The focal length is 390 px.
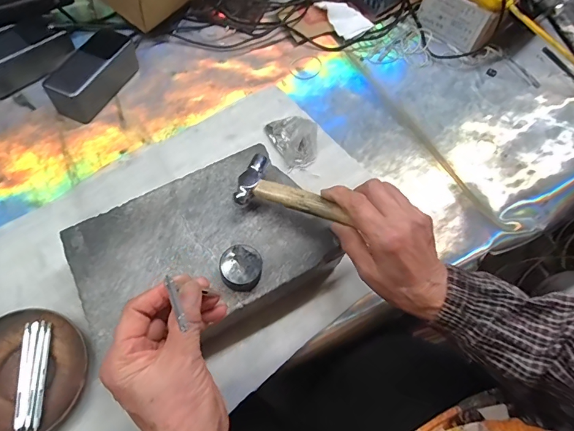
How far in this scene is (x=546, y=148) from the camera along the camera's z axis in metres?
0.56

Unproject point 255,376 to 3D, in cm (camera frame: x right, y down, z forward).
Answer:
(-3.2, 15.2, 37.0)

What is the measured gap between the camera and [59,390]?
33.8 centimetres

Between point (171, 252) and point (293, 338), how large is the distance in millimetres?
151

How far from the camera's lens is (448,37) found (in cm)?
64.5

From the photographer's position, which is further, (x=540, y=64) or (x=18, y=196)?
(x=540, y=64)

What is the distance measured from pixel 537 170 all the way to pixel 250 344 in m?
0.44

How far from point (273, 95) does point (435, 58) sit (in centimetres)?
27.7

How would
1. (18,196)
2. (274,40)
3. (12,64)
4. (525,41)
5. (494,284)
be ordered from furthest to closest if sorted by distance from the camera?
(525,41) > (274,40) > (12,64) > (18,196) > (494,284)

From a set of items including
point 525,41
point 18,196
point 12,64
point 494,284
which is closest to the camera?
point 494,284

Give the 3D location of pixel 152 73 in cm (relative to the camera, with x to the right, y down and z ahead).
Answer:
(-19.9, -21.0, 55.4)

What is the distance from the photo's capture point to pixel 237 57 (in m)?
0.58

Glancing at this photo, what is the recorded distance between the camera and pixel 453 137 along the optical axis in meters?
0.55

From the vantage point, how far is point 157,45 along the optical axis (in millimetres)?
583

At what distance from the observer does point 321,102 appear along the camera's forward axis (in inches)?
21.66

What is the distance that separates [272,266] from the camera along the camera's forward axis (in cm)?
36.6

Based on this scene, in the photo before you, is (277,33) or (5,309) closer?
(5,309)

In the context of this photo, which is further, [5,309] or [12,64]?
[12,64]

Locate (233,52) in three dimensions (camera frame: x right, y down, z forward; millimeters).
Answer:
(-84, -250, 586)

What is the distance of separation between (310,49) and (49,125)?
387 millimetres

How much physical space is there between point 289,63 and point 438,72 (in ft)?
0.77

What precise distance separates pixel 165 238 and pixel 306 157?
8.40 inches

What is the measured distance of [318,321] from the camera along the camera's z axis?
0.41 meters
